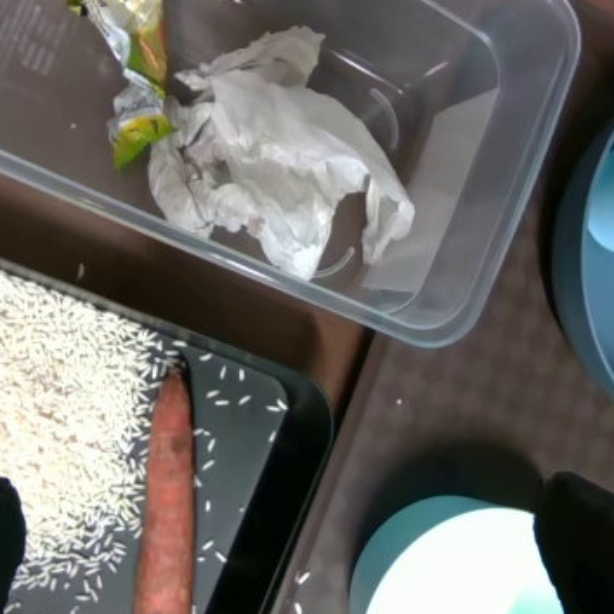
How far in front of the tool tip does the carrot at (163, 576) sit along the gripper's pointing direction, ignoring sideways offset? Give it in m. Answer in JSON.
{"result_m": 0.097}
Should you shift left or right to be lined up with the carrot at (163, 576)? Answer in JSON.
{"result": "left"}
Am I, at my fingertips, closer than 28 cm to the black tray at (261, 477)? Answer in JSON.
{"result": true}
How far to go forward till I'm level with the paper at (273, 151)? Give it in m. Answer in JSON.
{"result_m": 0.147}
